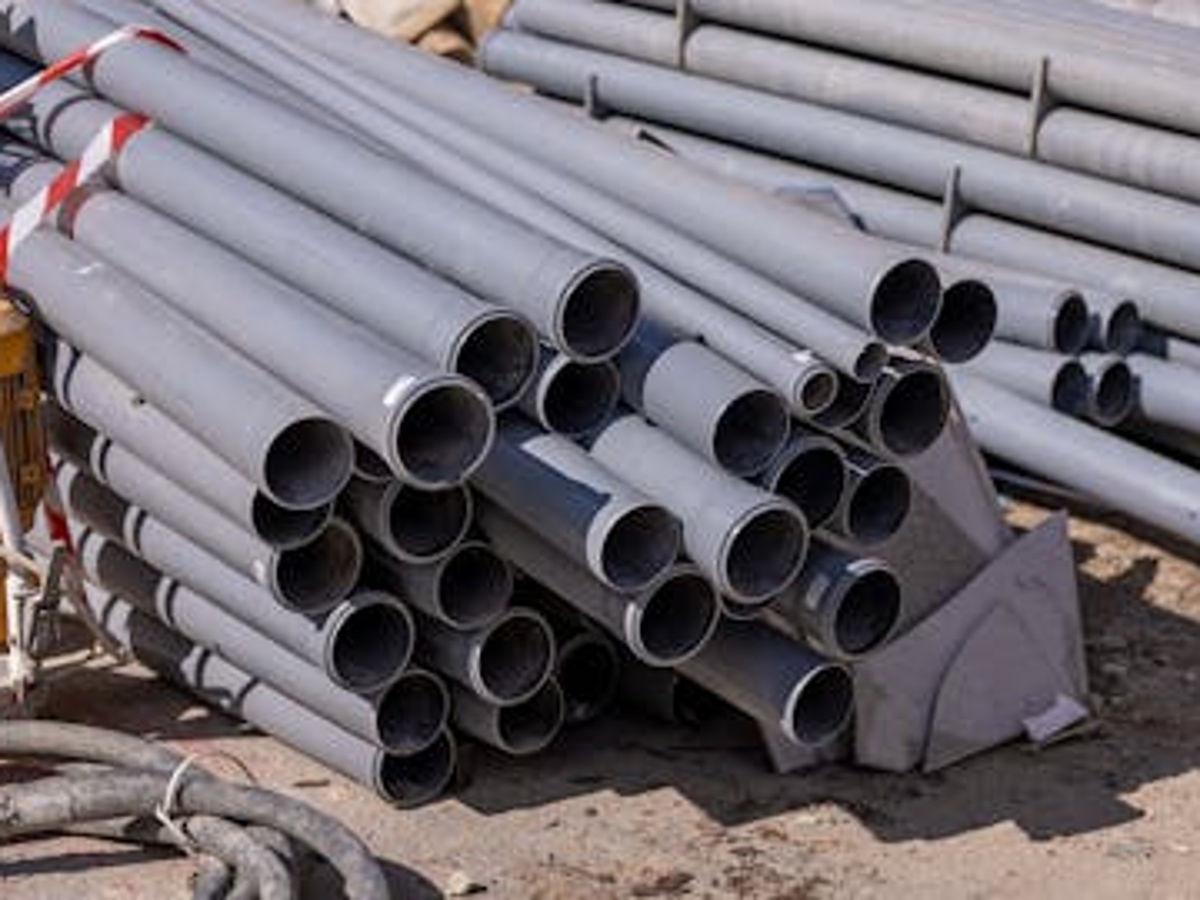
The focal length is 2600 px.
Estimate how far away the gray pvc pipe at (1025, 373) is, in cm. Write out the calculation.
Endpoints: (968, 362), (1085, 408)
True size ≈ 40.1 cm
Apparent size = sqrt((1085 - 968)^2 + (408 - 362)^2) = 126 px
Depth = focal length * true size / apparent size = 2600 * 40.1 / 126 = 827.5 cm
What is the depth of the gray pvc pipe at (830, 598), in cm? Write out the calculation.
Endpoints: (801, 572), (895, 631)
True size ≈ 26.5 cm
Apparent size = sqrt((895 - 801)^2 + (631 - 572)^2) = 111 px
Depth = focal length * true size / apparent size = 2600 * 26.5 / 111 = 620.7 cm
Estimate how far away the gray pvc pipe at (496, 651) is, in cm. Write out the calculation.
Endpoints: (420, 656), (556, 656)
True size ≈ 33.2 cm
Apparent size = 556 - 420 = 136 px
Depth = focal length * true size / apparent size = 2600 * 33.2 / 136 = 634.7 cm
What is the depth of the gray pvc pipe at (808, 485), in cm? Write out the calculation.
Endpoints: (776, 456), (838, 509)
True size ≈ 19.5 cm
Apparent size = sqrt((838 - 776)^2 + (509 - 456)^2) = 82 px
Depth = focal length * true size / apparent size = 2600 * 19.5 / 82 = 618.3 cm
